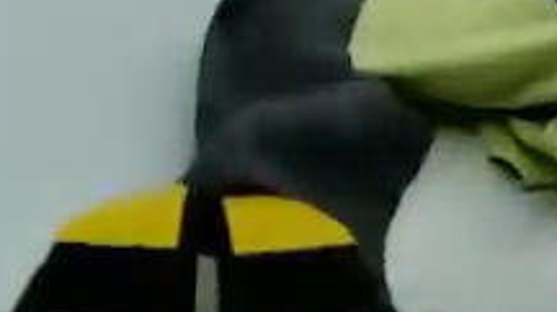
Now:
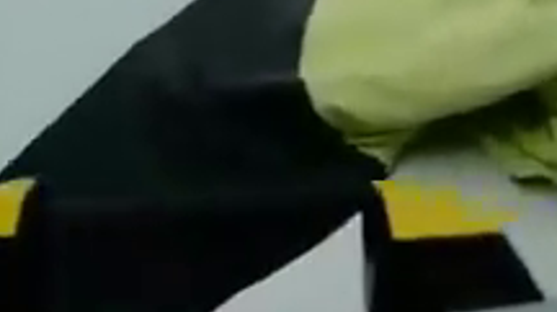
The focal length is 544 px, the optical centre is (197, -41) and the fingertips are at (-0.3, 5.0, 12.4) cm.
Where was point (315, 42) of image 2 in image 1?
[357, 36]
